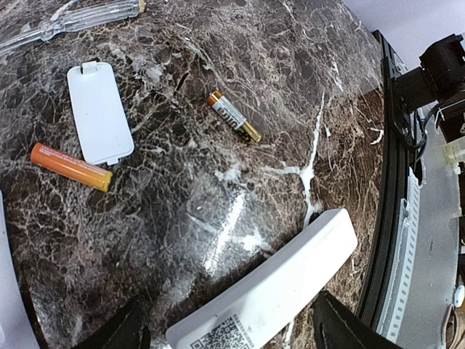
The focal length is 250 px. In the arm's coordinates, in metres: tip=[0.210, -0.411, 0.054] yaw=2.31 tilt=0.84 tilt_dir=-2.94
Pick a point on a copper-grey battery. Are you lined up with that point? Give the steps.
Copper-grey battery: pixel (216, 101)
Spot straight below the gripper: (195, 292)
Offset right in the image ≈ 0.008 m
Offset up in the image ≈ 0.112 m
Image right, in the arm's axes = (cos(yaw), sin(yaw)) = (cos(2.31), sin(2.31)) = (-0.674, 0.739)
Image up, in the arm's axes = (-sin(yaw), cos(yaw)) = (-0.739, -0.674)
Move = offset right × image right + offset up × image up = 0.008 × (-0.674, 0.739) + 0.112 × (-0.739, -0.674) = (-0.088, -0.070) m
Goal = tip + move = (0.210, -0.411) + (-0.088, -0.070) = (0.122, -0.481) m
Distance to move = √((-0.088)² + (-0.070)²) = 0.112 m
Lined up (within 0.02 m)? 0.112 ≥ 0.02, so no
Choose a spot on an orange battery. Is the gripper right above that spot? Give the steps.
Orange battery: pixel (92, 176)
Spot straight below the gripper: (195, 292)
Offset right in the image ≈ -0.057 m
Offset up in the image ≈ 0.056 m
Image right, in the arm's axes = (cos(yaw), sin(yaw)) = (cos(2.31), sin(2.31)) = (-0.674, 0.739)
Image up, in the arm's axes = (-sin(yaw), cos(yaw)) = (-0.739, -0.674)
Move = offset right × image right + offset up × image up = -0.057 × (-0.674, 0.739) + 0.056 × (-0.739, -0.674) = (-0.003, -0.080) m
Goal = tip + move = (0.210, -0.411) + (-0.003, -0.080) = (0.207, -0.491) m
Distance to move = √((-0.003)² + (-0.080)²) = 0.080 m
Lined up (within 0.02 m)? 0.080 ≥ 0.02, so no
